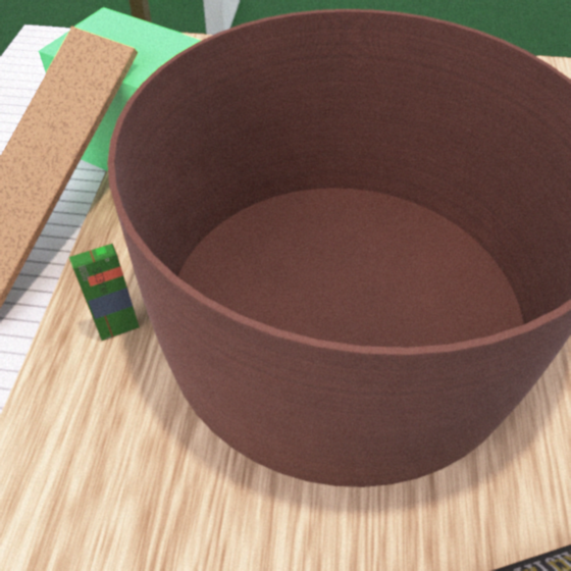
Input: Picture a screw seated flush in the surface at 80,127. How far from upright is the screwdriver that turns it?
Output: Roughly 29 degrees.
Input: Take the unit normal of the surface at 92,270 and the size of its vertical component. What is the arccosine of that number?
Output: Roughly 90 degrees.
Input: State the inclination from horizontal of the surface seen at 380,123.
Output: Roughly 88 degrees.
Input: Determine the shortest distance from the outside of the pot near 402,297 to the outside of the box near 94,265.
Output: Roughly 9 mm.
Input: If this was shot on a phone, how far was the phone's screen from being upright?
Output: Roughly 51 degrees.
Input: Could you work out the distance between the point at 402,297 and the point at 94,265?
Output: Roughly 164 mm.
